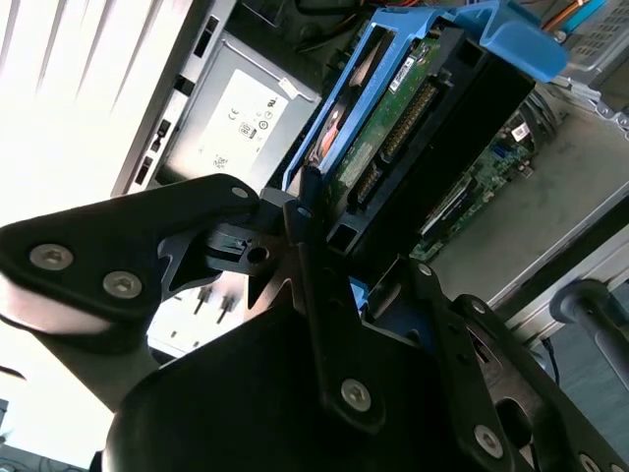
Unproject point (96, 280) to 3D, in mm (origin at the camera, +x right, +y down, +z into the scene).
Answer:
(-38, 8, 68)

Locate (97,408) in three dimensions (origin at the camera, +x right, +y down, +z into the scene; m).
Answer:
(-0.034, 0.028, 0.061)

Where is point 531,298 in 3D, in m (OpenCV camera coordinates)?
(0.197, 0.058, 0.349)

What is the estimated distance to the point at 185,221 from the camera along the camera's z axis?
9.1 centimetres

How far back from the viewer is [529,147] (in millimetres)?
428

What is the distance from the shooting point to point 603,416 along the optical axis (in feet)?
6.86

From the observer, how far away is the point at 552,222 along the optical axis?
0.37m

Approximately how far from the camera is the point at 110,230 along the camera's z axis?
0.08m

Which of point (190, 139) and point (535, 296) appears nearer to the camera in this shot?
point (190, 139)

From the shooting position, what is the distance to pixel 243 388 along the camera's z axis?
0.07 metres

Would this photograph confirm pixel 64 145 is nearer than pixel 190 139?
No

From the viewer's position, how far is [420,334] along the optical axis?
99mm

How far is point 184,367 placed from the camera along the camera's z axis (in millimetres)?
64

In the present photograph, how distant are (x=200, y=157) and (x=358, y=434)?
10.88 inches

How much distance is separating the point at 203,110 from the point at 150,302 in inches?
9.59

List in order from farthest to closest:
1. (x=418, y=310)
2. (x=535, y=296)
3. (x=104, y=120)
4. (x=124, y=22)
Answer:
(x=104, y=120), (x=124, y=22), (x=535, y=296), (x=418, y=310)

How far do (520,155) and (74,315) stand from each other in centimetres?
47.9

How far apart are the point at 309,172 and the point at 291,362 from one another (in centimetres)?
9.8

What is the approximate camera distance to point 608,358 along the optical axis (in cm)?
50.5

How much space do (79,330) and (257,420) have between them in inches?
1.33

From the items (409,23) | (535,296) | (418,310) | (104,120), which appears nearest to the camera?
(418,310)

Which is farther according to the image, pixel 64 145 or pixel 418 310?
pixel 64 145

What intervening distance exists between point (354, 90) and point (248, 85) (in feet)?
0.41
